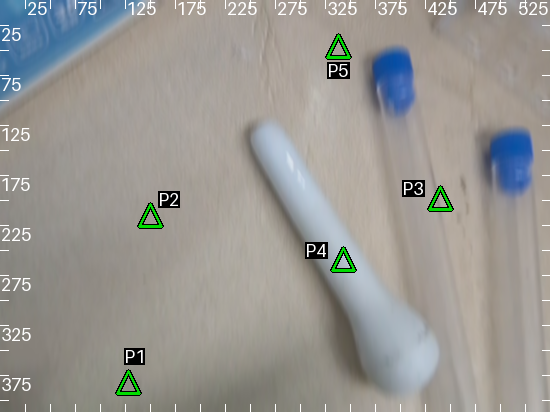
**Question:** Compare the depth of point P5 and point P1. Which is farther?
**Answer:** point P5

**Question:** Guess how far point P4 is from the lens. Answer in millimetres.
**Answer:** 157 mm

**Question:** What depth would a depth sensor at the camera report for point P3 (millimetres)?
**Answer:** 181 mm

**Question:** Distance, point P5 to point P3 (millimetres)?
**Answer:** 72 mm

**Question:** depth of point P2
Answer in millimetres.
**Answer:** 165 mm

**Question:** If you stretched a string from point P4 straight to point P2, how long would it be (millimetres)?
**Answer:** 67 mm

